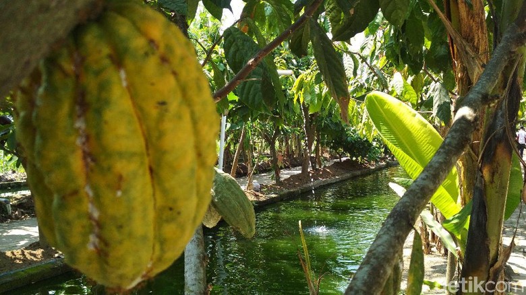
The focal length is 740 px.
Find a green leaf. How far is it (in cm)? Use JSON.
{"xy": [411, 144], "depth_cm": 281.4}
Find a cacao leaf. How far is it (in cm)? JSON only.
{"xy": [330, 66], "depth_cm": 216.7}
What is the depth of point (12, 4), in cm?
176.3
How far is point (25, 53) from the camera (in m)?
1.771
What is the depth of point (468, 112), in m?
2.050
